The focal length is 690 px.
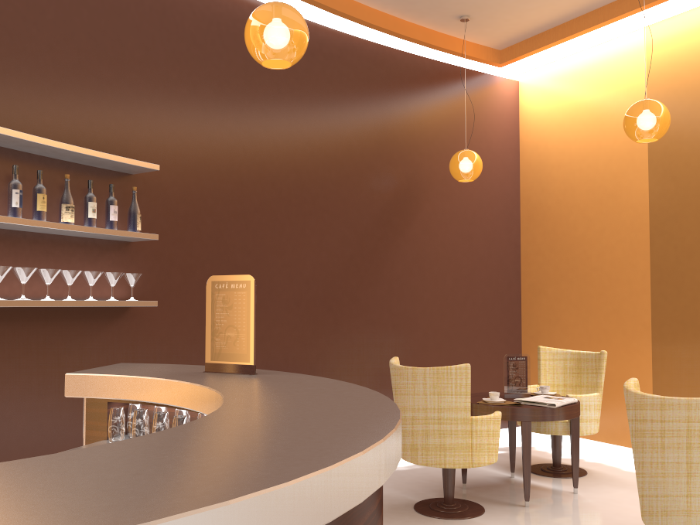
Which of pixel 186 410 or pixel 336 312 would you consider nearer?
pixel 186 410

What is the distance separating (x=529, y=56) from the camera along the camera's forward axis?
6868 mm

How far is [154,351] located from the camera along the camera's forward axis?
4.60 metres

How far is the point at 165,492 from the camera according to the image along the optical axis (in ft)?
3.47

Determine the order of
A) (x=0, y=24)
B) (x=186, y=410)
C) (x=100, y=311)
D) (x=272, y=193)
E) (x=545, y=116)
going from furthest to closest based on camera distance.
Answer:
1. (x=545, y=116)
2. (x=272, y=193)
3. (x=100, y=311)
4. (x=0, y=24)
5. (x=186, y=410)

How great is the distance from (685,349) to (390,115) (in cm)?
328

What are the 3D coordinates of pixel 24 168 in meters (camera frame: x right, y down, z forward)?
(-1.82, -0.52, 3.83)

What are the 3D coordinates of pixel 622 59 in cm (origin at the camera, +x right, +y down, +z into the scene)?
(251, -188, 639)

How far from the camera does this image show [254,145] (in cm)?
539

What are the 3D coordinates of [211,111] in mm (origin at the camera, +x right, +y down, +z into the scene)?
(-1024, -1115, 5080)

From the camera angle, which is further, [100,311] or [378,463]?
[100,311]

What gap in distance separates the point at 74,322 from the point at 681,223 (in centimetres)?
484

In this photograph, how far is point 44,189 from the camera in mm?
3756

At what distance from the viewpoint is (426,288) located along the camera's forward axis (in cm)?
660

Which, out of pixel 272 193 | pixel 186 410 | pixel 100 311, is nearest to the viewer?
pixel 186 410

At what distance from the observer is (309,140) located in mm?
5801

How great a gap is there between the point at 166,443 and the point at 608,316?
5.71 m

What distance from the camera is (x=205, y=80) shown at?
16.6ft

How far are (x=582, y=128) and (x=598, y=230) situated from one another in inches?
40.3

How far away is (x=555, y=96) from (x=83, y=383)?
5.72 meters

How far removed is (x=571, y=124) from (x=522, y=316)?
2.03 meters

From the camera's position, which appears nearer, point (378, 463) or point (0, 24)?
point (378, 463)

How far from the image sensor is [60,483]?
1110 mm
